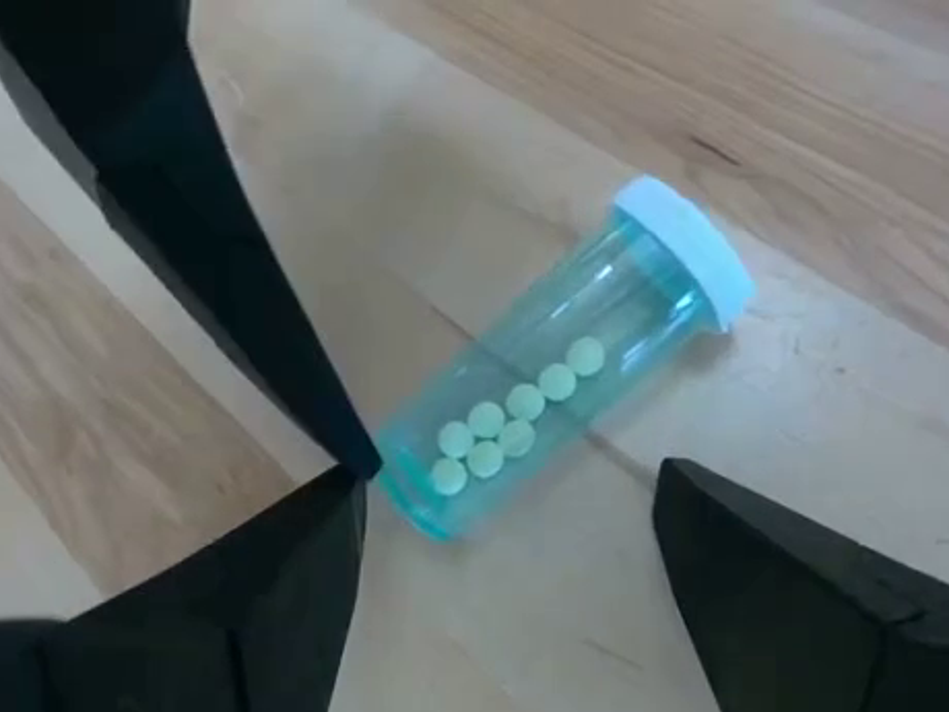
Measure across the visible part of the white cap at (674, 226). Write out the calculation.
Physical size ≈ 2.8 cm
Endpoints: (633, 180), (745, 307)
Size in pixels = √((745 − 633)² + (307 − 180)²) = 169 px
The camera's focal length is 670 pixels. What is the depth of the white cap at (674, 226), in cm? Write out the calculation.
Distance = focal length × physical size / size in pixels = 670 × 2.8 / 169 = 11.1 cm
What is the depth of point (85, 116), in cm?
7.3
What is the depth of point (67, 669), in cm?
3.6
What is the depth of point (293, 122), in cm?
15.1
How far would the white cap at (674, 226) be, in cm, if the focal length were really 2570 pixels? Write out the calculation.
Distance = focal length × physical size / size in pixels = 2570 × 2.8 / 169 = 42.6 cm
